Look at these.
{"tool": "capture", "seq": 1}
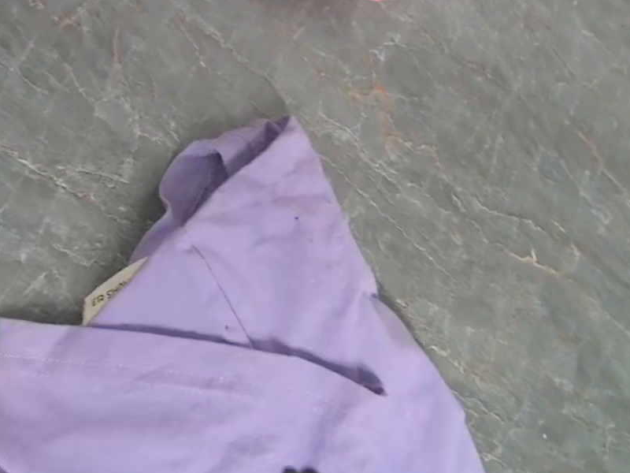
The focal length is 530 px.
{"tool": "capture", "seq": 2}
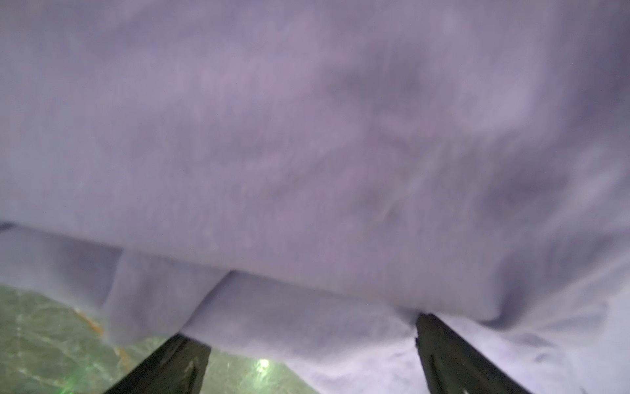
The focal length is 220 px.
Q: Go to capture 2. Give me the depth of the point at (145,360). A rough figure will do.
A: Looks like 7 cm.
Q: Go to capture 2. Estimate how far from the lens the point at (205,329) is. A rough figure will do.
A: Approximately 8 cm.
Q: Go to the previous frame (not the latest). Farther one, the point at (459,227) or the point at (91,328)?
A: It would be the point at (459,227).
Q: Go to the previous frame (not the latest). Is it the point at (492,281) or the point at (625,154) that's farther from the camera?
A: The point at (625,154), I'd say.
